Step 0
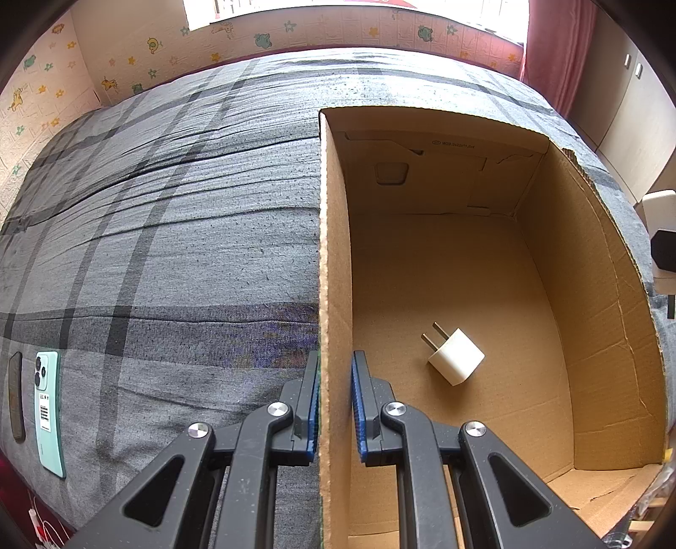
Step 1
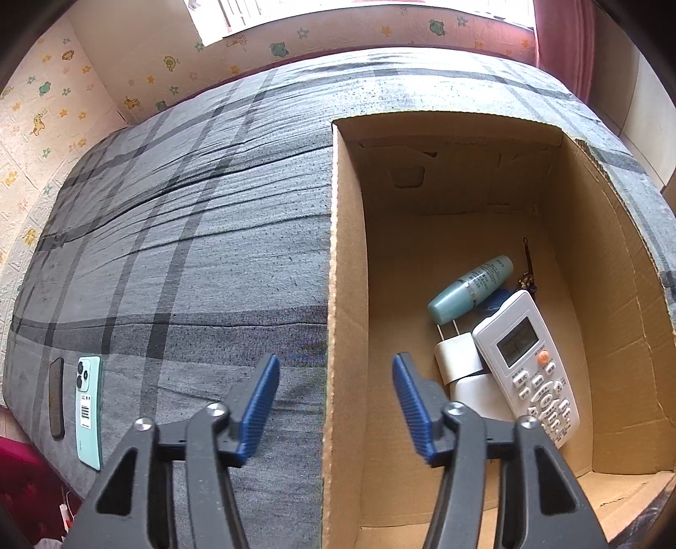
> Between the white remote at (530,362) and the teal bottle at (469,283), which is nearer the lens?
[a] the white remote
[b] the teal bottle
a
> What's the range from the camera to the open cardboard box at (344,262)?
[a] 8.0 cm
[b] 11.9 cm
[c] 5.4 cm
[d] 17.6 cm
b
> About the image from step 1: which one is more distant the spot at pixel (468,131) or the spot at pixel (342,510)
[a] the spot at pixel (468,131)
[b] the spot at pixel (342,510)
a
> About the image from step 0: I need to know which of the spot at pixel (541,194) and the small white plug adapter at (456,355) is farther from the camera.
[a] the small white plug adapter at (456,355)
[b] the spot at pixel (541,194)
b
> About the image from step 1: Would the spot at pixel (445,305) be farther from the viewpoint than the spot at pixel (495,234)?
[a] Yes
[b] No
b
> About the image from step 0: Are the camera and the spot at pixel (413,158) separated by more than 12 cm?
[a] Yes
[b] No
a
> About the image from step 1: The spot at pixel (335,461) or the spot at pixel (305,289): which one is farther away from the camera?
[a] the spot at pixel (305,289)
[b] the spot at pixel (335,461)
a
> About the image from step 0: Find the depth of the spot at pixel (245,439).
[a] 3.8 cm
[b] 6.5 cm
b
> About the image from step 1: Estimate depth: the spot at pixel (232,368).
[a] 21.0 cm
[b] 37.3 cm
a
